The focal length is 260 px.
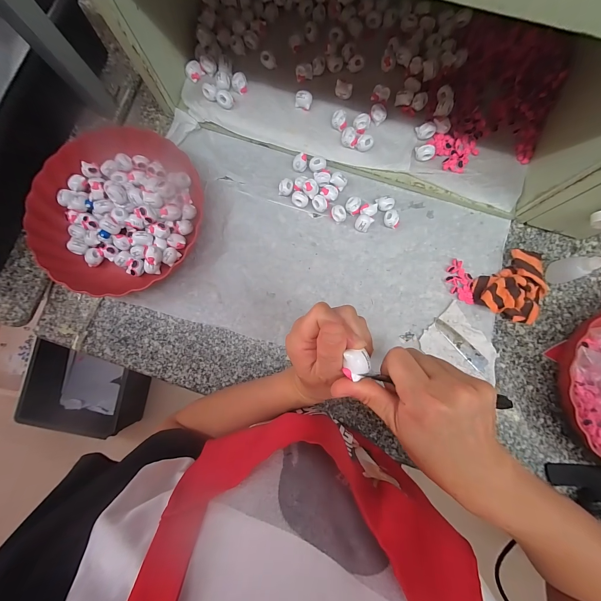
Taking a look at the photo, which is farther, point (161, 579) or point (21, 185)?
point (21, 185)

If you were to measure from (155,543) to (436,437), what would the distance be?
176 mm

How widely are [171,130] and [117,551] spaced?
0.512 m

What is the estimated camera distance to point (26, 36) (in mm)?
322

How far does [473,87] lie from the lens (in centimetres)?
41.0

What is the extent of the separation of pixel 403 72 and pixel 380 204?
0.715ft

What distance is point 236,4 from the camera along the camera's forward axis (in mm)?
417

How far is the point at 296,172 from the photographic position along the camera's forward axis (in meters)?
0.423

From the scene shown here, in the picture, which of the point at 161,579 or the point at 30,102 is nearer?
the point at 161,579

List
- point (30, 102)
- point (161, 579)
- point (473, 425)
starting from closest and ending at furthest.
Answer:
point (161, 579) < point (473, 425) < point (30, 102)

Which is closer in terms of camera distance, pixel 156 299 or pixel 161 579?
pixel 161 579

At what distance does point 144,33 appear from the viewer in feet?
1.102

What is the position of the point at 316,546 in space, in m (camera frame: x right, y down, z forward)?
(0.010, 0.149, 0.161)

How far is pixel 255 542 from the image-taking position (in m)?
0.155

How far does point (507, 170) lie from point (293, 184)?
324mm

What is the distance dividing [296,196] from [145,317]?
0.293m

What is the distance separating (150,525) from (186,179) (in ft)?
1.324

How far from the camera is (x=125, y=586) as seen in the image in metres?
0.129

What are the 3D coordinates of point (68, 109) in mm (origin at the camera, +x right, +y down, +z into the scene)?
(-368, -303, 421)

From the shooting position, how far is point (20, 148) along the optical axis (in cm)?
37.0

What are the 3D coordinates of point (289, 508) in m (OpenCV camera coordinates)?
(-0.007, 0.136, 0.173)

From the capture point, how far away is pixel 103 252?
0.397 m

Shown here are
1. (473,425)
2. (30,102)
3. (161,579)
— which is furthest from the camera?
(30,102)
